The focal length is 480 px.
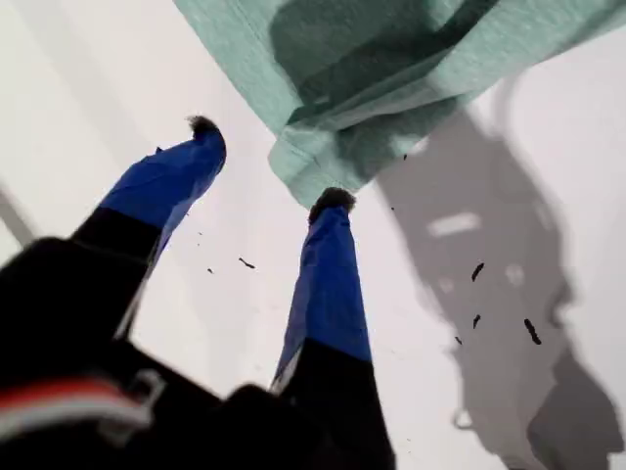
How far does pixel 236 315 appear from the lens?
0.310m

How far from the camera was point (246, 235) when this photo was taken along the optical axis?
26.9cm

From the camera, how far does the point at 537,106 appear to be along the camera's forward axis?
171 mm

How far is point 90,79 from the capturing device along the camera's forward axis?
25.0 cm

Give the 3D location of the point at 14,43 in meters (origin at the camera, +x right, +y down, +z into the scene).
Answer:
(-0.155, -0.101, 0.254)

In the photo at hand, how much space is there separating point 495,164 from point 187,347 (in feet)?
0.846

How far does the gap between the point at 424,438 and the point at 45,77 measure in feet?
0.981

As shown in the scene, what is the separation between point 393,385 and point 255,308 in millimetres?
94

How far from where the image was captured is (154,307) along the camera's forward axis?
0.346 metres

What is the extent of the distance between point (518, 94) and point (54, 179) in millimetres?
275

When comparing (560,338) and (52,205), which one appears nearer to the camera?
(560,338)

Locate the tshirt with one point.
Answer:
(390, 60)

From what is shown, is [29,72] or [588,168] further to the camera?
[29,72]

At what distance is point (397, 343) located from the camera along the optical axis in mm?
257

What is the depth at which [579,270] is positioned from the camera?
0.198 m

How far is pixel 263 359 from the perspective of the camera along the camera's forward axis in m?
0.321

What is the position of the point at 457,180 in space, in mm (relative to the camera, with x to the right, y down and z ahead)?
(60, -22, 196)

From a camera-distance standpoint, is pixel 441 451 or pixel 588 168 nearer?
pixel 588 168
